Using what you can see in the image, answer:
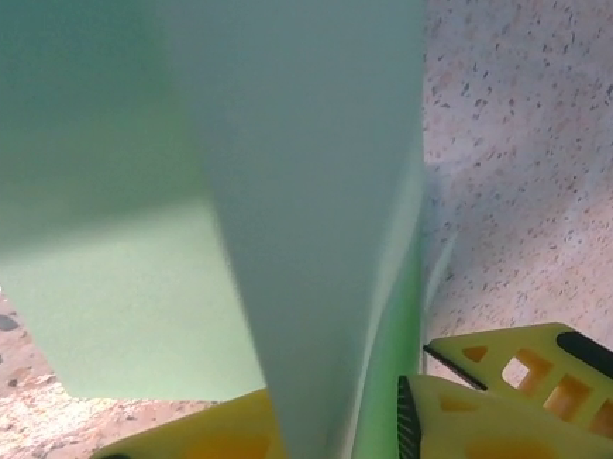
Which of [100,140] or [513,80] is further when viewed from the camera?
[513,80]

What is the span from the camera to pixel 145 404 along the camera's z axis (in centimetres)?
13.3

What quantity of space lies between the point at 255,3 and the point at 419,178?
0.069 m

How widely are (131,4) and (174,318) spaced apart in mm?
66

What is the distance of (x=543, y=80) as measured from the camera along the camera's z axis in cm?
15.6

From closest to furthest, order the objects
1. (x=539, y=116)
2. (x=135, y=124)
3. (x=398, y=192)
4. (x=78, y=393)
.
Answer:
(x=135, y=124)
(x=78, y=393)
(x=398, y=192)
(x=539, y=116)

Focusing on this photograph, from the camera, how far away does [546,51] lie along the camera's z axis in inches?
5.90

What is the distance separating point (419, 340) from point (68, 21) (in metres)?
0.147

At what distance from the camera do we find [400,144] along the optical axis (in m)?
0.135

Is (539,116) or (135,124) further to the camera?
(539,116)

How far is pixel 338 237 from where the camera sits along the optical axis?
13.9cm

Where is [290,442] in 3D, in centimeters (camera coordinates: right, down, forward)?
(-0.2, 2.5, 6.7)

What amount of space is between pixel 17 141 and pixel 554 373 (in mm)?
127

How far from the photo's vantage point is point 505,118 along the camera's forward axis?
0.509 feet

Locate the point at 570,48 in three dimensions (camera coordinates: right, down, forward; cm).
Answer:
(8.0, -5.5, 15.6)

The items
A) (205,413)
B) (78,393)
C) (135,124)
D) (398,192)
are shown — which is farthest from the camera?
(398,192)

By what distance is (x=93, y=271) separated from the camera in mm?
106

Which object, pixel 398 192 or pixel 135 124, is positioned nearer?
pixel 135 124

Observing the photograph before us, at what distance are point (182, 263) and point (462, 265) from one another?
10.4cm

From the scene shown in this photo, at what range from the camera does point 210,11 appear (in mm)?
92

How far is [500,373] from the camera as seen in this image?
0.141 m

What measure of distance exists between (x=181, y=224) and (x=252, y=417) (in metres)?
0.048

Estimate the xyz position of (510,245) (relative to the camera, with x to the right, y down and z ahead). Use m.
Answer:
(0.075, 0.006, 0.197)
